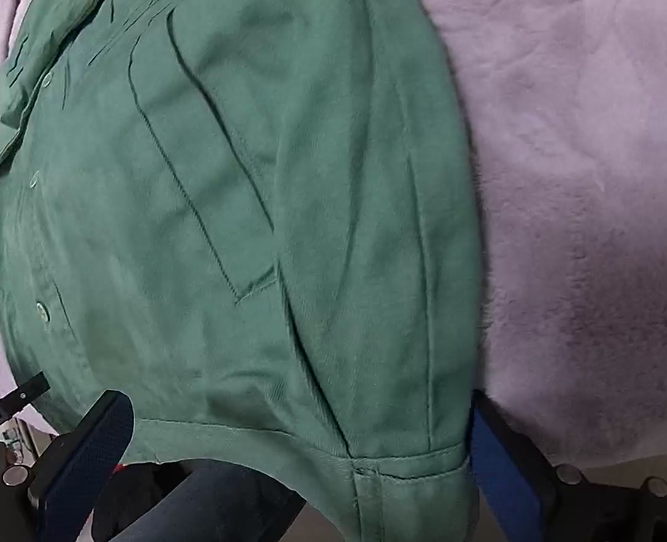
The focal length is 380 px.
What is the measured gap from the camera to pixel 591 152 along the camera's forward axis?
0.073 metres

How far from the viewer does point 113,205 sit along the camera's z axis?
0.156 meters

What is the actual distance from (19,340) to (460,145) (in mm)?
432

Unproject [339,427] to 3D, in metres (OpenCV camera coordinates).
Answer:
(0.003, 0.049, 0.113)

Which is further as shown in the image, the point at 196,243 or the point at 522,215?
the point at 196,243

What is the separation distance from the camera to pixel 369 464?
0.110 metres

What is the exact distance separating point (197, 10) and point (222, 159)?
6.6 centimetres

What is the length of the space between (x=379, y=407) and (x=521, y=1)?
12.0 centimetres

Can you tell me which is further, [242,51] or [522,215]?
[242,51]

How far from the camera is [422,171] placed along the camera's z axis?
90 millimetres

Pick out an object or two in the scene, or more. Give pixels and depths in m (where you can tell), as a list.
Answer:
- jacket (225, 188): 0.127 m
- blanket (606, 113)

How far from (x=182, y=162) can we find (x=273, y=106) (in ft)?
0.144

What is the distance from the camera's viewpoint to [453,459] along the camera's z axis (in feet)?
0.323

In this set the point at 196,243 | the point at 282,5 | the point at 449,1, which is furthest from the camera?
the point at 196,243

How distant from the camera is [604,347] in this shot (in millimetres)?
82

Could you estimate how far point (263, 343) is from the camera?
0.419ft

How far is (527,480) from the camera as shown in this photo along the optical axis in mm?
65

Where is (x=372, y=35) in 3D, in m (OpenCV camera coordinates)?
(0.012, -0.063, 0.088)
